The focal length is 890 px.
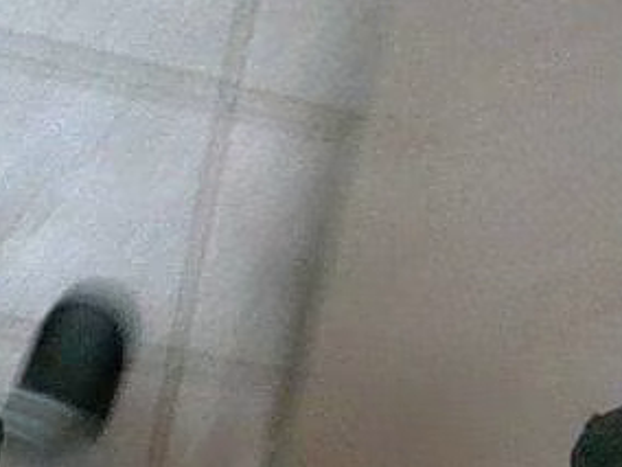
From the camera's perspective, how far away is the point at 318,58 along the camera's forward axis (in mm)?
652

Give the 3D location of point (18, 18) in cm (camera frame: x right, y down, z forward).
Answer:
(-20.2, -14.7, 60.5)

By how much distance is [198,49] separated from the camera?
2.078 feet

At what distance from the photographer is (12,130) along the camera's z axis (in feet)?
1.988

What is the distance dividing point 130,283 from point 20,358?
97mm

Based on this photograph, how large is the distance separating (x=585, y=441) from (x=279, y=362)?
56.3cm

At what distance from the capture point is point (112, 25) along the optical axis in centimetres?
62.0

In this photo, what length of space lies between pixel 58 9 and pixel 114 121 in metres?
0.084

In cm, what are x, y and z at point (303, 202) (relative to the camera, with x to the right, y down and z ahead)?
(-0.8, -2.1, 65.3)

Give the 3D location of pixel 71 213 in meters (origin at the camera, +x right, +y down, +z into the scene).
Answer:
(-0.171, -0.014, 0.616)

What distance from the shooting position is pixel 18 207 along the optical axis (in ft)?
1.995

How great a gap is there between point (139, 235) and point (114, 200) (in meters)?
0.030

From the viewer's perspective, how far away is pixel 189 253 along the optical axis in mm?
635

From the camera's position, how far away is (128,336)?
635 mm

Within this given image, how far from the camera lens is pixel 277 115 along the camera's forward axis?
64.7cm

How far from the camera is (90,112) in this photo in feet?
2.026
